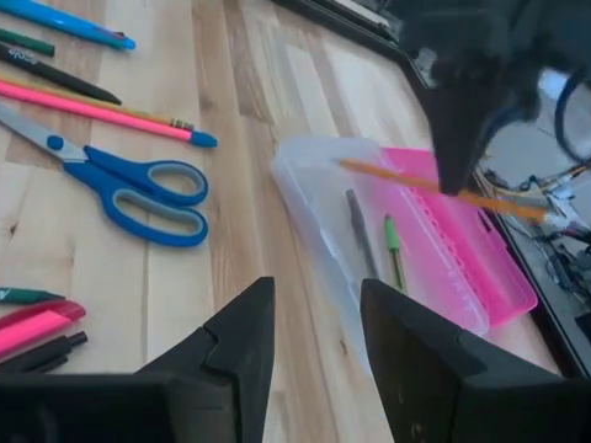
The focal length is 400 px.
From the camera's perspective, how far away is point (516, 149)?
361.8 cm

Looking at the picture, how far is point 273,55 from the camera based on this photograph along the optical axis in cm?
50.3

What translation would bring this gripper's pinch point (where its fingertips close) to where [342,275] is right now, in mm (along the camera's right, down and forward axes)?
(28, 21, 190)

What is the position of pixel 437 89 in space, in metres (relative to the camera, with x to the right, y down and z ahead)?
(0.098, -0.092, 0.281)

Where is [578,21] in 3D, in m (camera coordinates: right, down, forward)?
(0.170, -0.121, 0.247)

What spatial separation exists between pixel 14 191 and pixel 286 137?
0.254 meters

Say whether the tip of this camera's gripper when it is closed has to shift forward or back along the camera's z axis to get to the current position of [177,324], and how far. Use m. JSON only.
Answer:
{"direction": "forward", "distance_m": 0.135}

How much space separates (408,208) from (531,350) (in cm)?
21.6

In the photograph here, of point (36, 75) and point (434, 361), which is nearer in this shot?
point (434, 361)

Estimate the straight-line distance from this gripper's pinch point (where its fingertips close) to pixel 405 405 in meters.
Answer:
0.038

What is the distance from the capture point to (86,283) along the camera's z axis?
0.747ft

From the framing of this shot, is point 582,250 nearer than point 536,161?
Yes

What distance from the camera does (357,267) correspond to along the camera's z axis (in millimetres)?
360

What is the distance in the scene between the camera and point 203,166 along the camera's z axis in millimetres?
331

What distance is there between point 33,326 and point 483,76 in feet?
0.971

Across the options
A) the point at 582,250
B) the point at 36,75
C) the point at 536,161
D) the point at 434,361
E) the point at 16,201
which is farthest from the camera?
the point at 536,161

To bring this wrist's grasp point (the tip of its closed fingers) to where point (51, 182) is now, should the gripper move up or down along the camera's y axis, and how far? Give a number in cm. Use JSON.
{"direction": "up", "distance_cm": 4.4}

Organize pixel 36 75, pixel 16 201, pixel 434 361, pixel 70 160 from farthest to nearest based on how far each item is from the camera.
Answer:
pixel 36 75, pixel 70 160, pixel 16 201, pixel 434 361

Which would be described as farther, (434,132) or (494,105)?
(434,132)

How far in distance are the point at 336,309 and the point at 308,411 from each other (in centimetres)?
8.5

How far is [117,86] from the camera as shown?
1.080 feet

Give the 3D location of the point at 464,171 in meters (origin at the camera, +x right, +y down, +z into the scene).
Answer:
(0.120, -0.035, 0.288)

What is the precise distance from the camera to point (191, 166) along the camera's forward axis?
0.308 m

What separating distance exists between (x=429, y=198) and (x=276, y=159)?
23.6 centimetres

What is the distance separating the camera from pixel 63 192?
0.824 ft

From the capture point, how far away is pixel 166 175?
30.2cm
